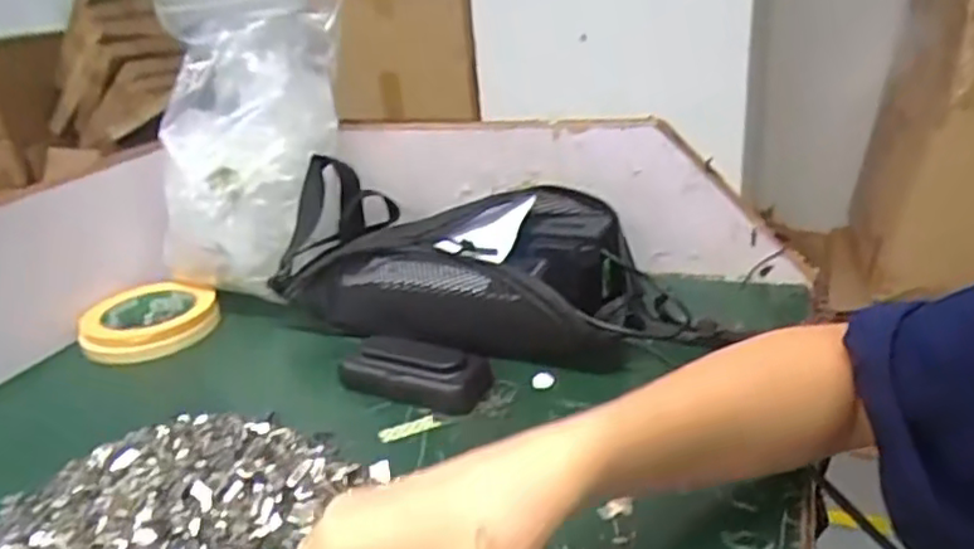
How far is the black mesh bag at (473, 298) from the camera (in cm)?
57.3
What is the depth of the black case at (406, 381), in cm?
50.8
